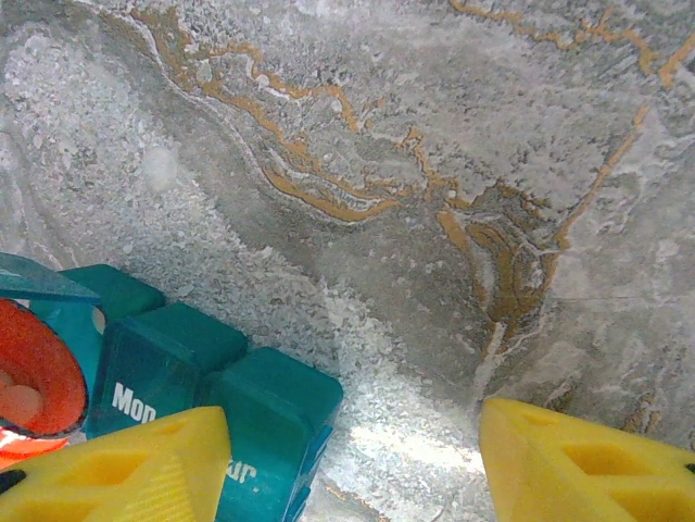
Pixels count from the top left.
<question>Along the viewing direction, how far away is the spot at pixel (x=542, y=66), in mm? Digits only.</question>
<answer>82</answer>
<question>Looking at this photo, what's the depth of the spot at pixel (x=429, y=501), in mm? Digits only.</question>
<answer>105</answer>
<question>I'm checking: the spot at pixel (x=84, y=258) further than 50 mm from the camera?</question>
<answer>Yes.</answer>
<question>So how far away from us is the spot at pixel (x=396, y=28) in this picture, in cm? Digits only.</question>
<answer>9.0</answer>
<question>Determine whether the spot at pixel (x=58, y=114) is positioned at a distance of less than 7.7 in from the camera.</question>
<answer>Yes.</answer>
